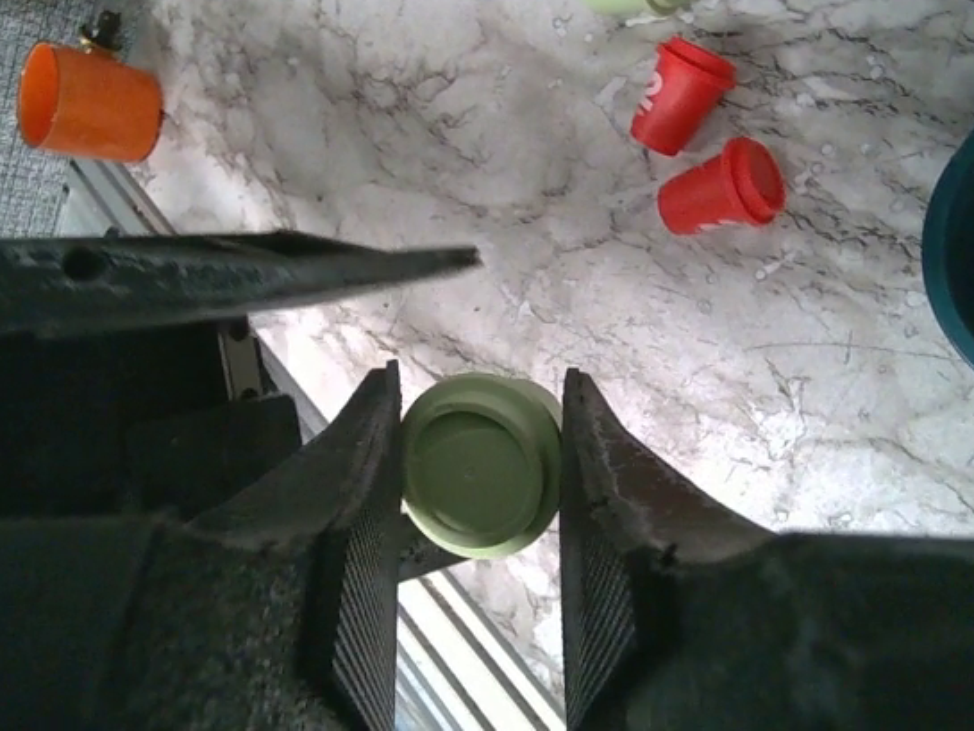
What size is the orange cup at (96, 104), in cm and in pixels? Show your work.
Physical size ≈ 11.3 cm
Endpoints: (18, 93), (161, 113)
Size in the image = √((161 - 18)² + (113 - 93)²) = 144 px
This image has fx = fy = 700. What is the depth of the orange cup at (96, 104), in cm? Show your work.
Depth = focal length · physical size / size in the image = 700 · 11.3 / 144 = 54.9 cm
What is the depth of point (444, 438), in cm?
13.5
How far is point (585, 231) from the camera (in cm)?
34.2
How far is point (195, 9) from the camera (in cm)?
57.2
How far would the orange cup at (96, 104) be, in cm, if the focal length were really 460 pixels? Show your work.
Depth = focal length · physical size / size in the image = 460 · 11.3 / 144 = 36.1 cm
